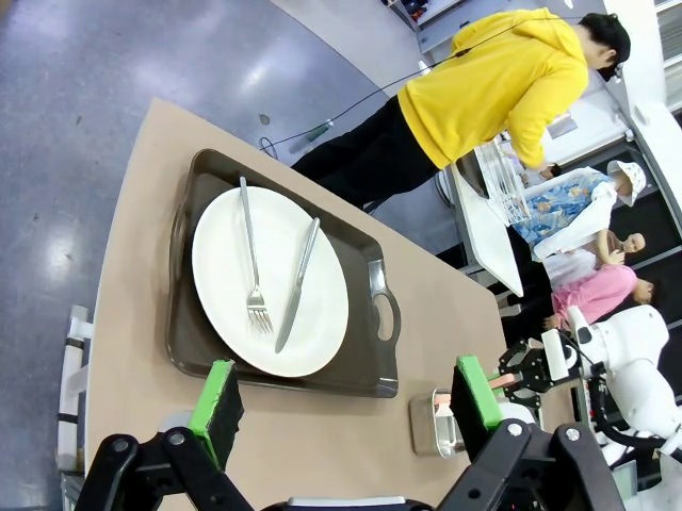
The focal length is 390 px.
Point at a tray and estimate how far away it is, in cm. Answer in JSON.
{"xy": [214, 171], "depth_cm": 48.3}
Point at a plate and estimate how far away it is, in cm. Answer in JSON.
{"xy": [218, 257], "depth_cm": 43.4}
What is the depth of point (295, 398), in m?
0.47
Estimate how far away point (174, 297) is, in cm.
37.5
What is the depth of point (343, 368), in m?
0.55
